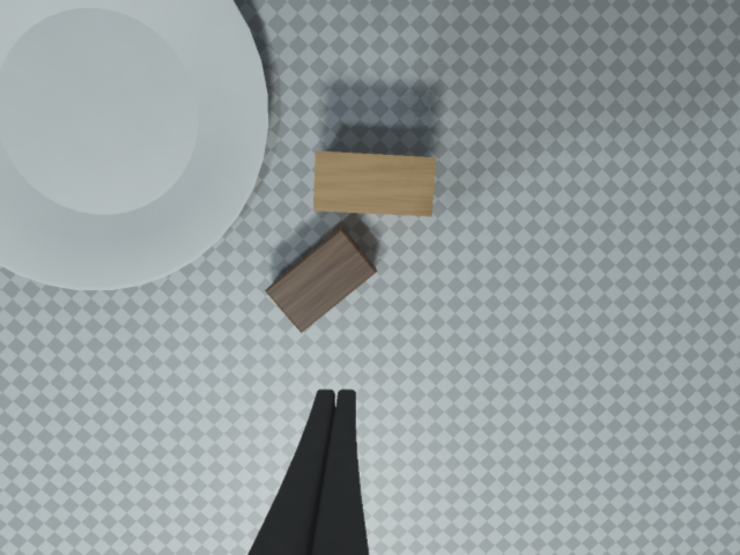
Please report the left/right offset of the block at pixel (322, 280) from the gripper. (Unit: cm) Just about 1.9 cm to the left.
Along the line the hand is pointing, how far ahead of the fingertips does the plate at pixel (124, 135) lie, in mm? Still 181 mm.
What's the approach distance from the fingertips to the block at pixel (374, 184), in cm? 13.8 cm in the pointing direction.
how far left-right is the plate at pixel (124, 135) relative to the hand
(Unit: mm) Probably 144 mm to the left.
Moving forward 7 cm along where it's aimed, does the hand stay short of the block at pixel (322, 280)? Yes.
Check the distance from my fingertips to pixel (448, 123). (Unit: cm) 22.8 cm, roughly.
